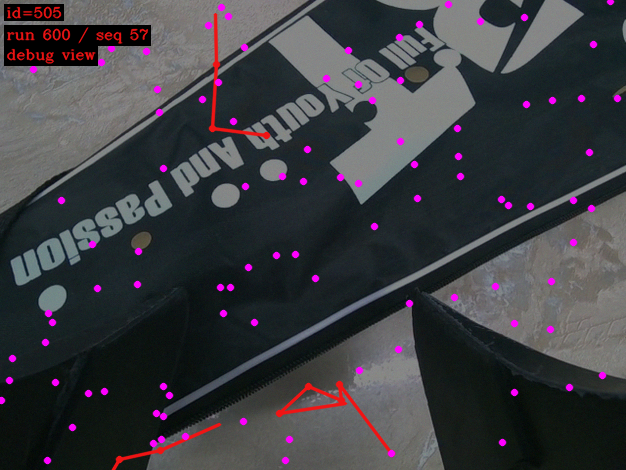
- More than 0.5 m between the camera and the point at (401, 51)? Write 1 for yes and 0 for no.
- 0
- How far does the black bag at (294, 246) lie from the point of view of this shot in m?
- 0.158 m
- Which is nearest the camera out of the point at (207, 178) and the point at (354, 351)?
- The point at (207, 178)
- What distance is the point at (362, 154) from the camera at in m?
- 0.174 m
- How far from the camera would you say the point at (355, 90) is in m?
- 0.185 m
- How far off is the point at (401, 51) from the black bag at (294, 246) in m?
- 0.118 m
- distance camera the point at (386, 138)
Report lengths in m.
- 0.176 m
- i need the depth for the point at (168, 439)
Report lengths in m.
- 0.179 m
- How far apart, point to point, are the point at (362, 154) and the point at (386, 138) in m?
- 0.014 m
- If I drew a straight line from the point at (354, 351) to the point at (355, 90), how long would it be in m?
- 0.132 m
